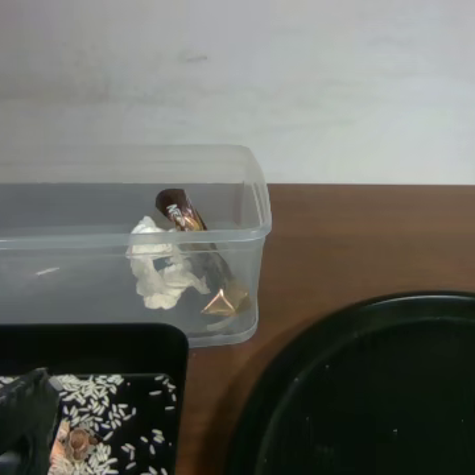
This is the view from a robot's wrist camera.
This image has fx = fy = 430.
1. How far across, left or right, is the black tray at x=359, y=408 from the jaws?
Around 59 millimetres to the right.
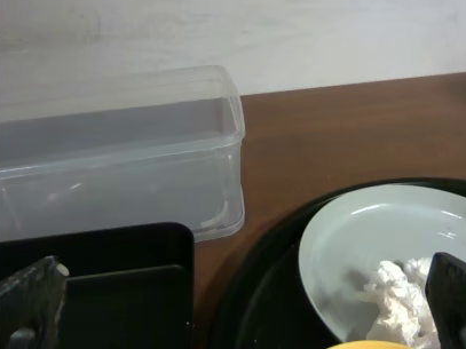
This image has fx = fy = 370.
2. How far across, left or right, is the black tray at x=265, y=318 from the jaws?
Around 11 millimetres to the right.
